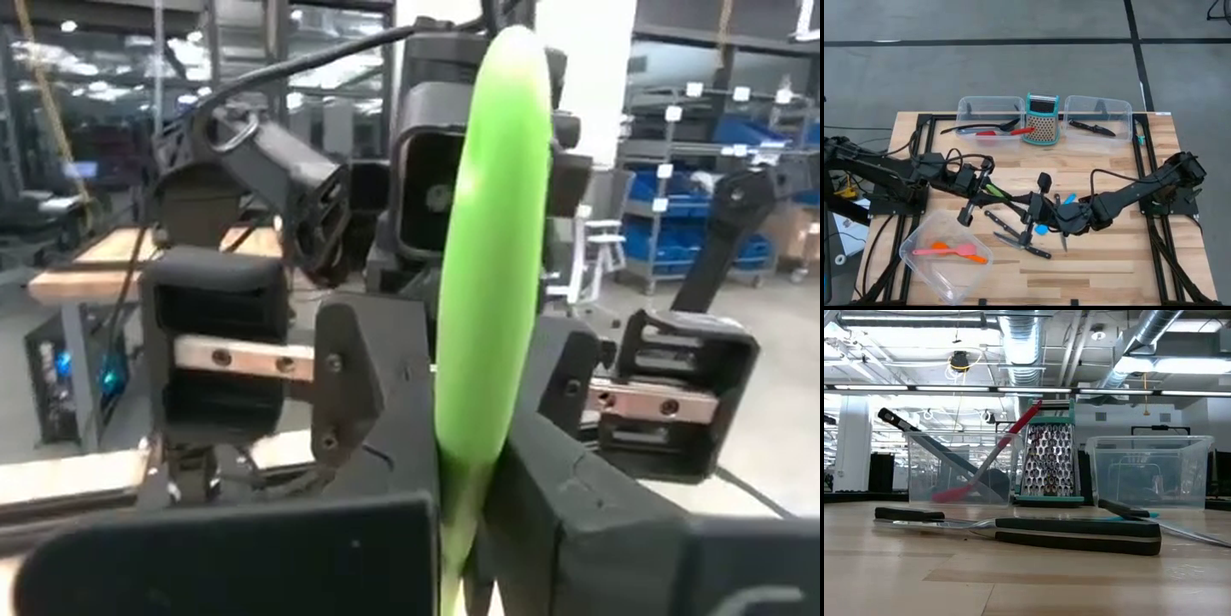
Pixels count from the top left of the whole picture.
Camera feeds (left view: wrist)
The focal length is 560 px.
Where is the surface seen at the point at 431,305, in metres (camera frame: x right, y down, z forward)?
(0.006, -0.001, 0.166)

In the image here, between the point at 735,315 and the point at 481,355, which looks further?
the point at 735,315

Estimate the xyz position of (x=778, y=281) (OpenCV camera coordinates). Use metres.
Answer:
(3.844, -0.276, 5.665)

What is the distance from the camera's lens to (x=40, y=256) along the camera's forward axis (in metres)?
4.220

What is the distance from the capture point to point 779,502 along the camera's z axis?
215.7cm

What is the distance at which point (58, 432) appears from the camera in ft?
7.704

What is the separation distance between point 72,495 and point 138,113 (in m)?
4.548

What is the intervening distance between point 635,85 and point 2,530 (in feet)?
18.126

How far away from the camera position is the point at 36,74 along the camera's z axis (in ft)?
13.883

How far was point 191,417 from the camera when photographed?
0.183 m

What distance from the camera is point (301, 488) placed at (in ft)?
2.209

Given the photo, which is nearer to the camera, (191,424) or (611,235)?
(191,424)

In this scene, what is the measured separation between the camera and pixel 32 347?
2.378m

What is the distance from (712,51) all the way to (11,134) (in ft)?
19.655

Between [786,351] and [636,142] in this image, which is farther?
[636,142]

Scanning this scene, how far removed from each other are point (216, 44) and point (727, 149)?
469.6 cm

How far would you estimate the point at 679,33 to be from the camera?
4.934 meters
